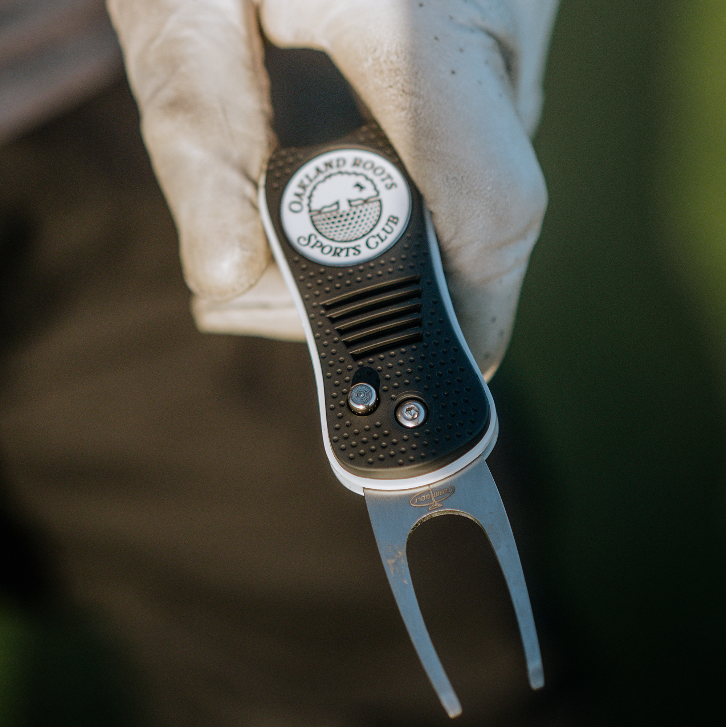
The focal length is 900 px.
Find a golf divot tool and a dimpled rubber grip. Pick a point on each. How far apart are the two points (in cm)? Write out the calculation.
Golf divot tool: at (390, 360), depth: about 16.8 cm
Dimpled rubber grip: at (384, 339), depth: about 17.0 cm
Difference in the image plane: about 0.4 cm
Depth difference = 17.0 - 16.8 = 0.2 cm
Straight-line distance = sqrt(difference in the image plane^2 + depth difference^2) = sqrt(0.4^2 + 0.2^2) = 0.4 cm
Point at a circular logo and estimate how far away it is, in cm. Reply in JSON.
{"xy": [346, 207], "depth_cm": 18.0}
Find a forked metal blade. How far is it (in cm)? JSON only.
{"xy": [497, 529], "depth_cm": 15.9}
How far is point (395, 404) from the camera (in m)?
0.164
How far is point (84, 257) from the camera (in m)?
0.232
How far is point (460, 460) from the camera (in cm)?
15.9
